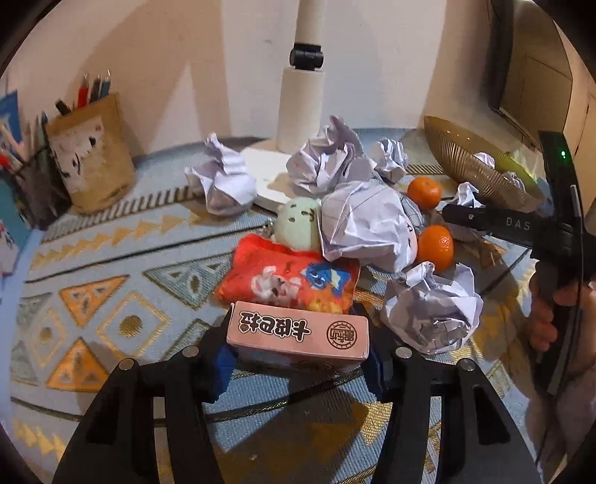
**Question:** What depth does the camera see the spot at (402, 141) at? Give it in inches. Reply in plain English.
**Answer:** The spot at (402, 141) lies at roughly 13.3 inches from the camera.

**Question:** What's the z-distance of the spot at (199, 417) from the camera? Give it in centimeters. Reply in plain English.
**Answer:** From the viewpoint of this photo, the spot at (199, 417) is 4.6 centimeters away.

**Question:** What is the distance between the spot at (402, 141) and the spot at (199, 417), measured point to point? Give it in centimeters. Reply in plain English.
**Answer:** The estimated distance from the spot at (199, 417) to the spot at (402, 141) is 43.4 centimeters.

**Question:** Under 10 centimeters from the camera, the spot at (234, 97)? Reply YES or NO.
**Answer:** NO

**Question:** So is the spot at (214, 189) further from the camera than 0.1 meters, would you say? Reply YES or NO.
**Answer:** YES

